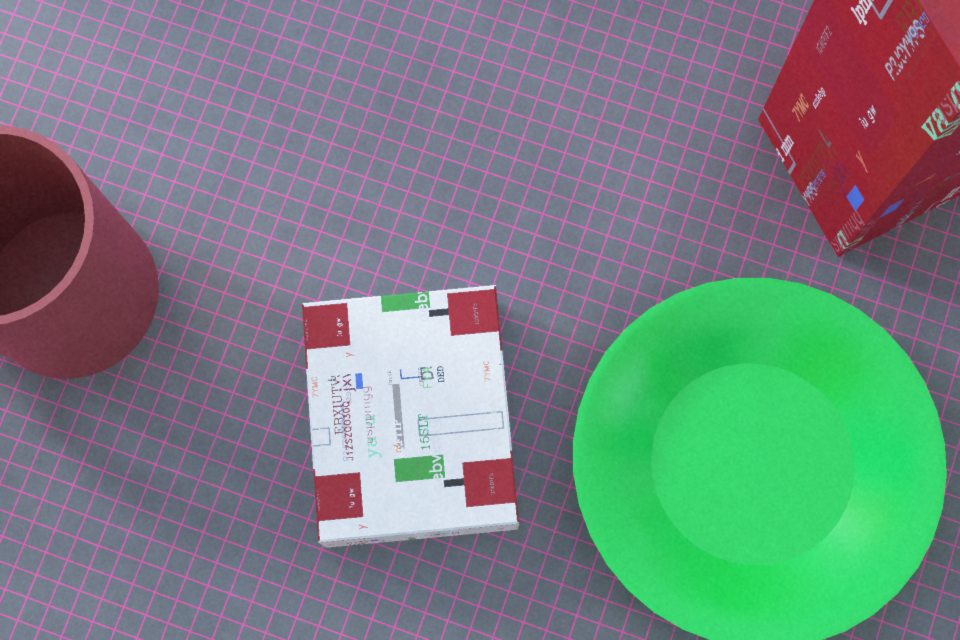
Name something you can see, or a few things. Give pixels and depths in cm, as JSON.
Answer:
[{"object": "plate", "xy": [759, 461], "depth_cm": 59.4}]

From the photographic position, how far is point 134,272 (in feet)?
1.894

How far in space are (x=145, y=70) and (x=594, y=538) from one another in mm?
271

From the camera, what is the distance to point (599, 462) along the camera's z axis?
584 mm

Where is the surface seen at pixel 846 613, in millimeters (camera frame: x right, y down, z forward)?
(137, 110, 567)

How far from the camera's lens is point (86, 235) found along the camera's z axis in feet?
1.702

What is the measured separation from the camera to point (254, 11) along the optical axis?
0.643 metres

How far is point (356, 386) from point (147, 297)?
0.094m

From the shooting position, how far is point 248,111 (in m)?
0.633

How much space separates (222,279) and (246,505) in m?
0.093

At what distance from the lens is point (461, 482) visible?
56.9cm

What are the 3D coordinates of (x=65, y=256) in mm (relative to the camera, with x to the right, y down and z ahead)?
(-169, -26, 617)

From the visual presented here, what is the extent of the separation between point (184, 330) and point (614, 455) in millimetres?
181

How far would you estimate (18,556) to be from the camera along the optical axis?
595 millimetres

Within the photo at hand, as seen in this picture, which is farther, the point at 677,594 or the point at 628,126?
the point at 628,126

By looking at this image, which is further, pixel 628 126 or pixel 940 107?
pixel 628 126

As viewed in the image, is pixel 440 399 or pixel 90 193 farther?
pixel 440 399

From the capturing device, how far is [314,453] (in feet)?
1.878
